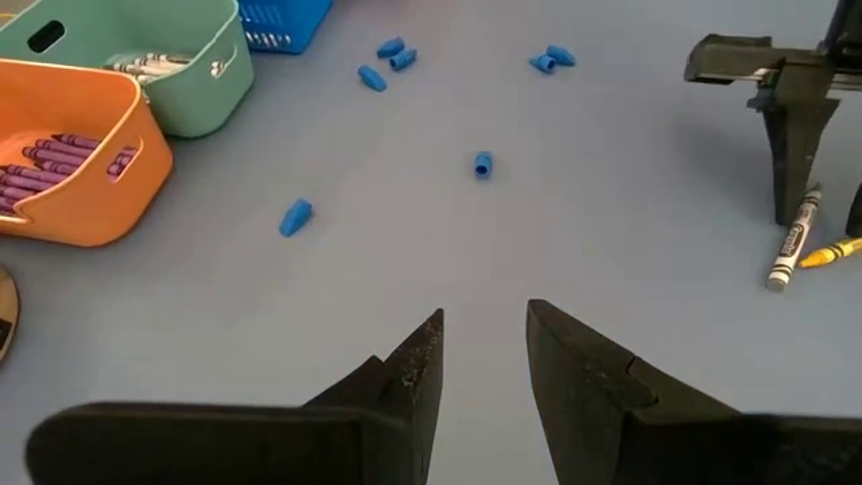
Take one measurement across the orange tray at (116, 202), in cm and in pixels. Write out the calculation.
Physical size ≈ 11.3 cm
Edge pixels: (86, 69), (86, 247)
Size in pixels = 247 - 69 = 178 px
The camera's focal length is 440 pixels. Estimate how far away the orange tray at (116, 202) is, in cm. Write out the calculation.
Distance from the camera = focal length × physical size / size in pixels = 440 × 11.3 / 178 = 27.9 cm
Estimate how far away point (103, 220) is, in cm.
25.2
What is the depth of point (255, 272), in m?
0.26
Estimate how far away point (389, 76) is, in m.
0.35
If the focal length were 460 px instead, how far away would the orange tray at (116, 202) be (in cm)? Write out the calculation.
Distance from the camera = focal length × physical size / size in pixels = 460 × 11.3 / 178 = 29.2 cm
